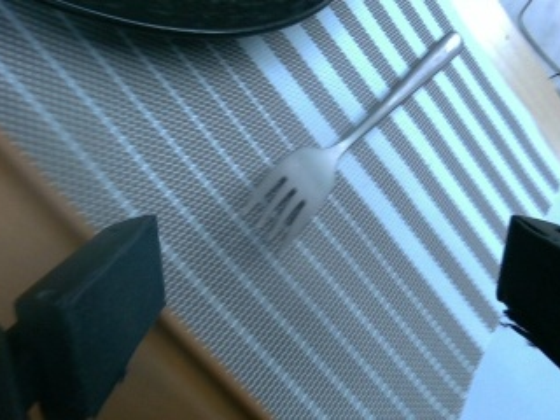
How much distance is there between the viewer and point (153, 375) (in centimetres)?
11.2

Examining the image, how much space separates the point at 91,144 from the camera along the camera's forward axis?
120 millimetres

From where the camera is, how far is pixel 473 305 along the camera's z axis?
0.594 feet

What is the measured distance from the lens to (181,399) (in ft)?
0.375

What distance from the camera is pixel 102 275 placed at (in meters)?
0.067

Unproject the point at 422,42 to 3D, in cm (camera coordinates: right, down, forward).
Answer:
(7.7, -9.0, 20.1)

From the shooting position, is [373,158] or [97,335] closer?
[97,335]

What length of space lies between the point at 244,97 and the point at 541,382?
0.673 ft

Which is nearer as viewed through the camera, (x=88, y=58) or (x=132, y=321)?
(x=132, y=321)

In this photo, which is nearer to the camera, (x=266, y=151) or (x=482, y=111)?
(x=266, y=151)

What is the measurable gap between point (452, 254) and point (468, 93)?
0.096 metres

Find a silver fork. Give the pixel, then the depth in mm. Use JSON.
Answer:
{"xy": [310, 175], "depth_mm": 152}

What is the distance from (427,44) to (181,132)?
14.8cm

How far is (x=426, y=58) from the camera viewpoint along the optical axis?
194 mm

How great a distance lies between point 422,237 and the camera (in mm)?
175

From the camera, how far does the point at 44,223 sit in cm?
10.7

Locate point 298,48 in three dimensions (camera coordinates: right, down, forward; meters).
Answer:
(0.008, -0.070, 0.163)

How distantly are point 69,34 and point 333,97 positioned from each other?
101 millimetres
